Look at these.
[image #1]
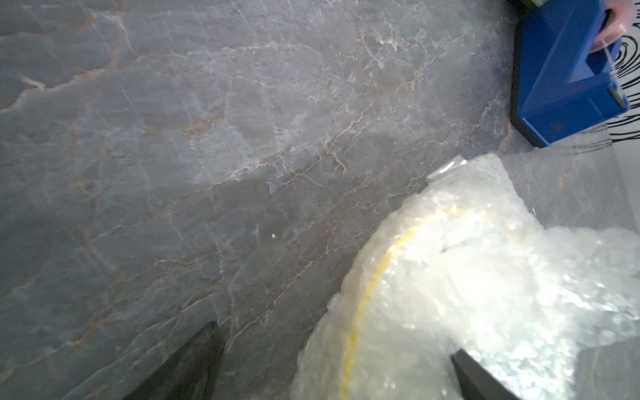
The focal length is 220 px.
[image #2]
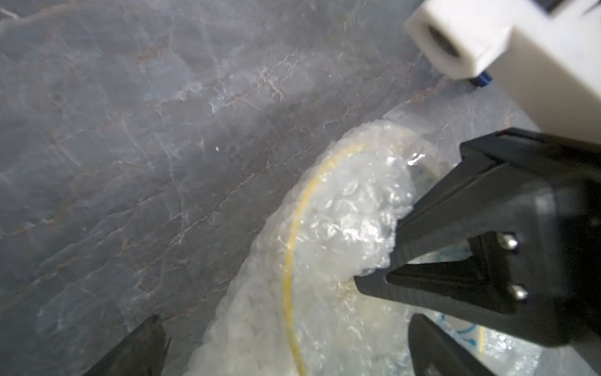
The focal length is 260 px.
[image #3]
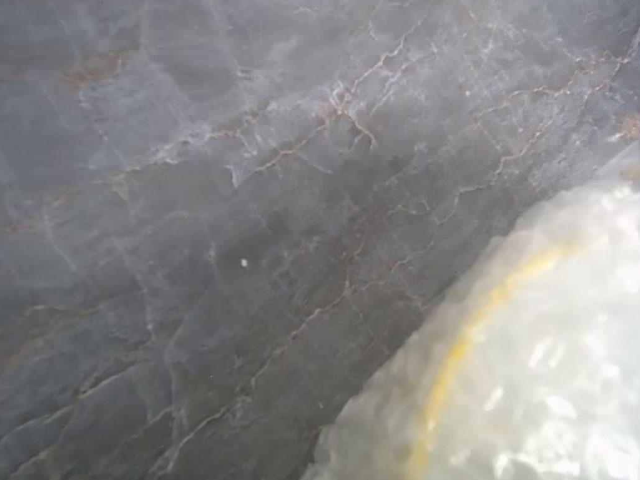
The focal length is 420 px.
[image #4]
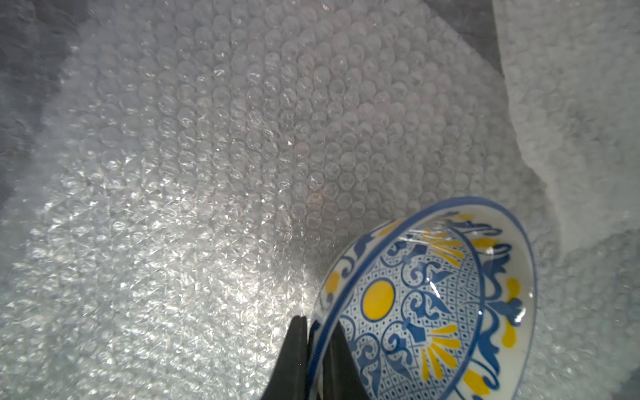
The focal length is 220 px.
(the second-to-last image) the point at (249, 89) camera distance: 0.124 metres
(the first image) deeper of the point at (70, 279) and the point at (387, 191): The point at (387, 191)
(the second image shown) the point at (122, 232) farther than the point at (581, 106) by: 0.031 metres
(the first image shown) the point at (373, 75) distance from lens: 0.155 metres
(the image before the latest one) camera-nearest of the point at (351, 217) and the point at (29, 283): The point at (29, 283)
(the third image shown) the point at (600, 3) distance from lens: 0.199 metres
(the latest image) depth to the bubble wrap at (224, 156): 0.124 metres
